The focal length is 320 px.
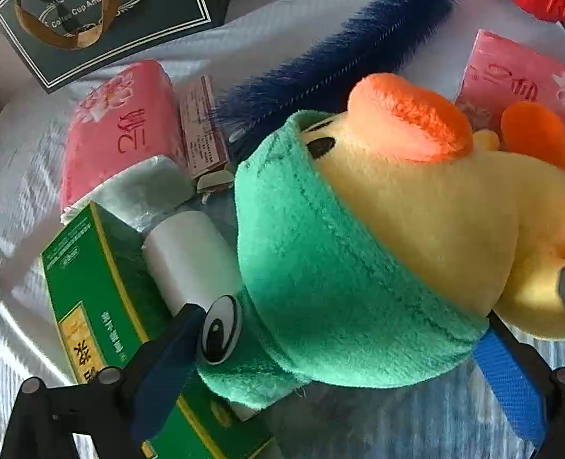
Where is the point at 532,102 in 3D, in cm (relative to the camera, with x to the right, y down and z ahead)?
(13.2, -6.9, 12.4)

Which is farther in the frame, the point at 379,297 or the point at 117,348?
the point at 117,348

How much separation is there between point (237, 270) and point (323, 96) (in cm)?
13.2

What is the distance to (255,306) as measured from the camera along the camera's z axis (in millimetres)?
93

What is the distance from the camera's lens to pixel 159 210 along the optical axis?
20.3cm

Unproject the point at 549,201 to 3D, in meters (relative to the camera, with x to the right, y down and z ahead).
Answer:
(0.097, -0.009, 0.088)

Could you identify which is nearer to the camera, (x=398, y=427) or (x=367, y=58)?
(x=398, y=427)

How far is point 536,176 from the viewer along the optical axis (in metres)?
0.09

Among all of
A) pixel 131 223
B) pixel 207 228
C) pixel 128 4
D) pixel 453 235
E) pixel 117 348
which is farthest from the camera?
pixel 128 4

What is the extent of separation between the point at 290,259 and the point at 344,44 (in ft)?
0.66

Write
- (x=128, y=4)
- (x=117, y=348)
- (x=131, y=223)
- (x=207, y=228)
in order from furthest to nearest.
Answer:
(x=128, y=4), (x=131, y=223), (x=207, y=228), (x=117, y=348)

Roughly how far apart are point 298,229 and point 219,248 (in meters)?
0.08

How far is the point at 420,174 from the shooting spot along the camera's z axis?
0.266 feet

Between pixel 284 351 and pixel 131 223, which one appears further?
pixel 131 223

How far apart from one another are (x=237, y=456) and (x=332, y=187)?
0.11m

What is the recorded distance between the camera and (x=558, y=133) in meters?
0.12

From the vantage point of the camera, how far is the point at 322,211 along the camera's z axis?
8.3 cm

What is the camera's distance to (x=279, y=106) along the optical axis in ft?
0.64

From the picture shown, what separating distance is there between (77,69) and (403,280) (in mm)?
436

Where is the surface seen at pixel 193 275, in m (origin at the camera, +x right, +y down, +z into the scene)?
(-0.041, 0.021, 0.142)

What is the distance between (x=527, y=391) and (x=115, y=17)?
16.50 inches

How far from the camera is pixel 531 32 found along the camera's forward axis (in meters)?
0.23

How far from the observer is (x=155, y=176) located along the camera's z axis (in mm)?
174
